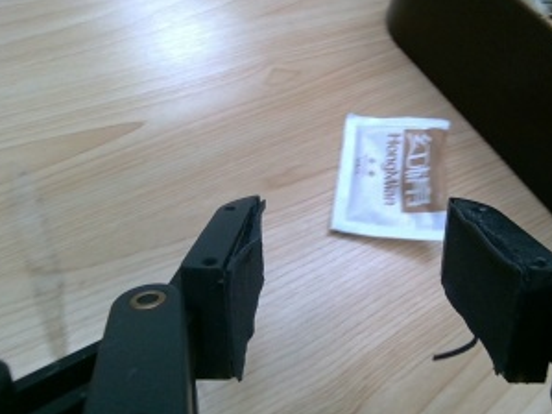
Query: Can you tell if the sachet at column 394, row 176 is closer to the camera than pixel column 47, row 28?
a. No
b. Yes
Result: b
Query: How far into the scene is pixel column 52, row 93, counting from the camera?
a. 592 mm
b. 338 mm
c. 193 mm
Result: c
Query: i need the depth for pixel column 504, row 95
a. 179 mm
b. 512 mm
c. 254 mm
d. 360 mm
Result: a
Query: Give the depth of pixel column 359, row 196 relative to the camera.
a. 42 mm
b. 85 mm
c. 349 mm
d. 173 mm
Result: d
